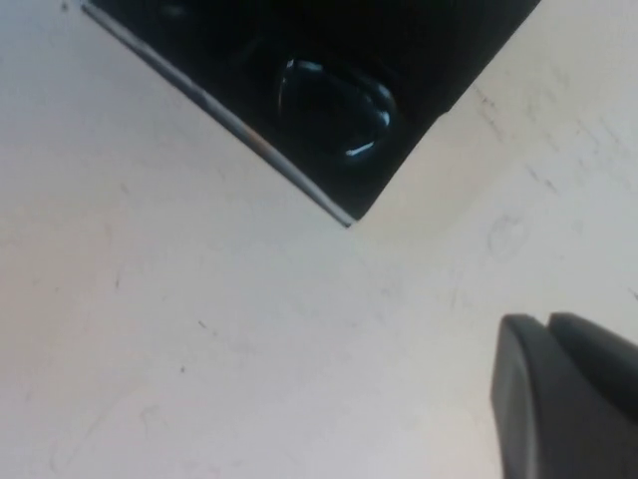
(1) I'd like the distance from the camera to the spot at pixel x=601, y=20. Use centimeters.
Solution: 32.6
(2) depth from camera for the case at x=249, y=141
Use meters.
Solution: 0.300
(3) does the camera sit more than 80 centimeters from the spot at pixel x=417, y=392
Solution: No
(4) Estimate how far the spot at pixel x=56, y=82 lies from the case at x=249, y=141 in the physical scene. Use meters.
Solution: 0.101
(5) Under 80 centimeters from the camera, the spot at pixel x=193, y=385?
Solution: Yes
